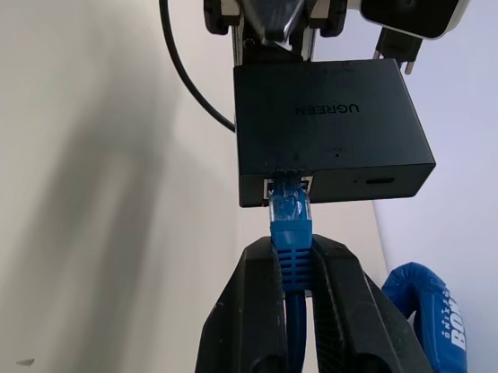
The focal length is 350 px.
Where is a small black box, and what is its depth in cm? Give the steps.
Location: (336, 123)
Endpoints: (237, 136), (421, 127)
Size in pixels = √((421 − 237)² + (136 − 127)²) = 184 px
Real size ≈ 5.7 cm
Distance from the camera = focal length × real size / size in pixels = 350 × 5.7 / 184 = 10.8 cm
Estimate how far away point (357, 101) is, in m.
0.114
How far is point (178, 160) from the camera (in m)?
0.273
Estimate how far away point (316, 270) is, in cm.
8.6
